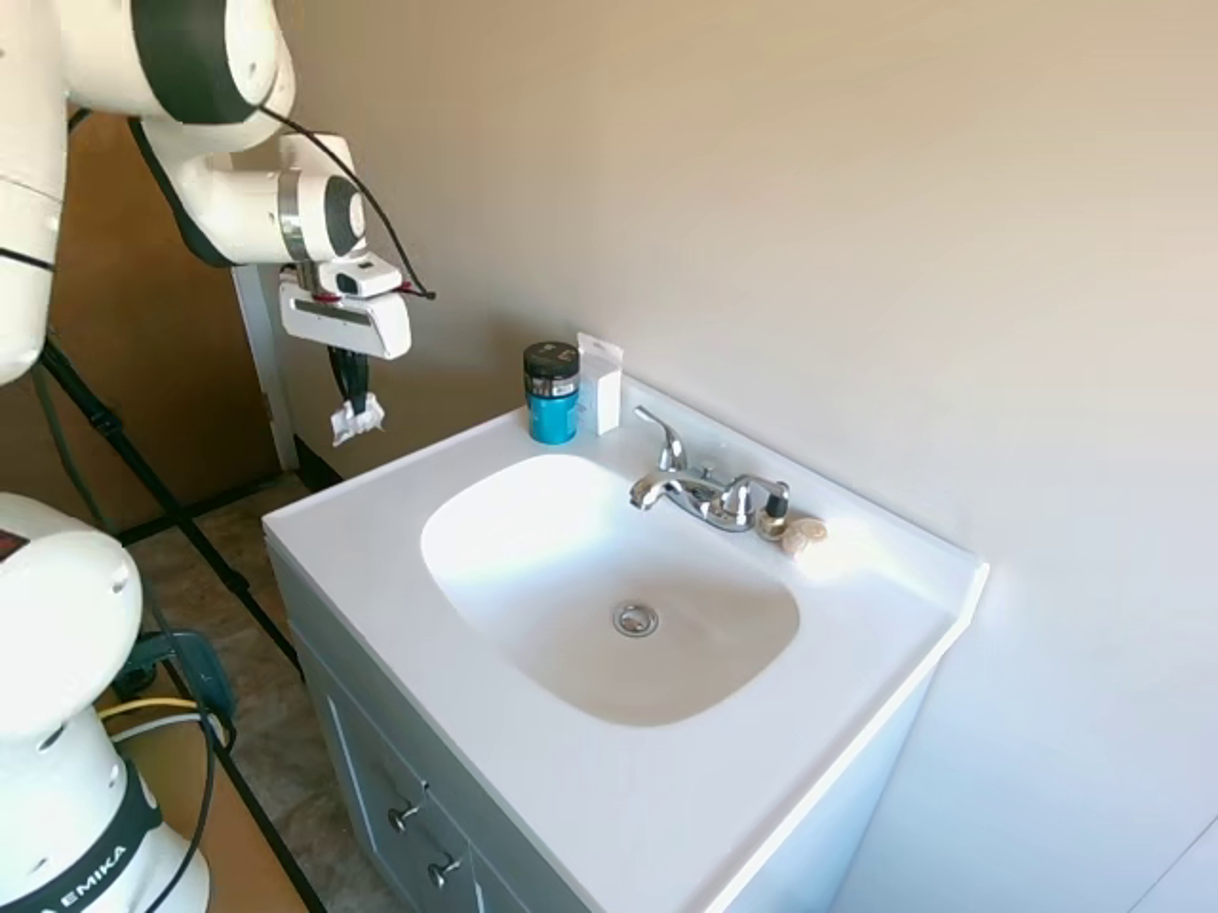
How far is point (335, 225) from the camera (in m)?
0.779
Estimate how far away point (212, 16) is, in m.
0.383
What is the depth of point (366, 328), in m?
0.909
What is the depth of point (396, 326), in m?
0.905
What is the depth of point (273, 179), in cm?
77.0
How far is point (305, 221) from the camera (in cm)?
76.8
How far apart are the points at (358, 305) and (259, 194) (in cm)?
16.4
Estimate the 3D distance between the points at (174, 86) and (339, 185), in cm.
40.4
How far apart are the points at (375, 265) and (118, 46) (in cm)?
52.7
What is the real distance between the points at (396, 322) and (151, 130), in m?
0.338
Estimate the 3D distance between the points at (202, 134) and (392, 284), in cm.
32.3
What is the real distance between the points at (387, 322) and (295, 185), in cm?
18.2
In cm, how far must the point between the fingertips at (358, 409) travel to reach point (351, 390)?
3.6
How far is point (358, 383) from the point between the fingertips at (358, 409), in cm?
4.7
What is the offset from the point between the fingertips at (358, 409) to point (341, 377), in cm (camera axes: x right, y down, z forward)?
-1.3, -4.1, -2.8
